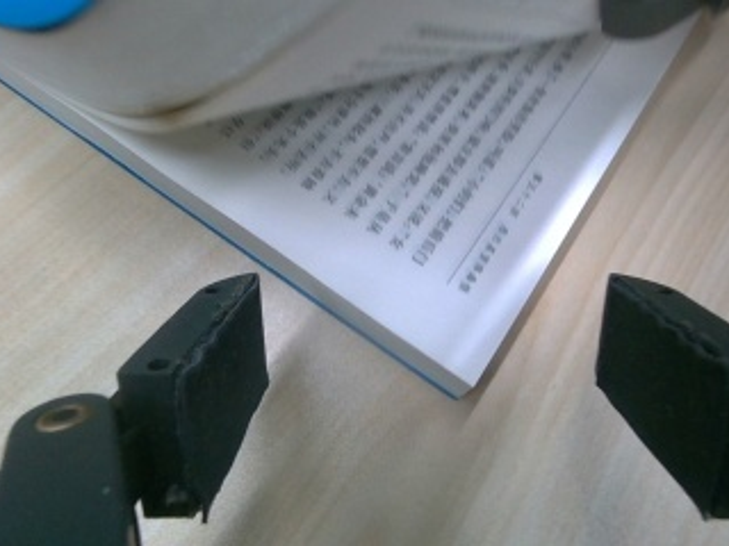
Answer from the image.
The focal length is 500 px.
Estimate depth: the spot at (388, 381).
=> About 12.5 centimeters
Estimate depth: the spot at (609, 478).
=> About 11.8 centimeters
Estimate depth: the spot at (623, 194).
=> About 14.5 centimeters
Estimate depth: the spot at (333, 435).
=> About 12.1 centimeters
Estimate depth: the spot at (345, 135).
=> About 14.8 centimeters
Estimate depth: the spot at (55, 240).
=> About 13.4 centimeters
